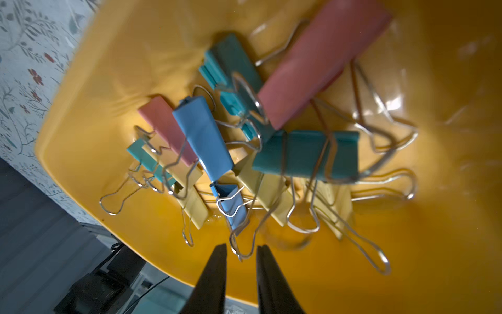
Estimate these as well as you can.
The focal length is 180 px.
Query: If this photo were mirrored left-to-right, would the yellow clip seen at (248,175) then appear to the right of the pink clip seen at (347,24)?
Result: yes
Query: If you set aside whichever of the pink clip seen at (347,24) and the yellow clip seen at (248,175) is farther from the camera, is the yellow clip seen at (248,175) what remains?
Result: no
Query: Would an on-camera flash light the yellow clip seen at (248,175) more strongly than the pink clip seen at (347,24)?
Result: no
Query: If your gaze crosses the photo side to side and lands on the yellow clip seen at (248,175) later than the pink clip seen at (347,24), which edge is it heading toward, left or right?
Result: left
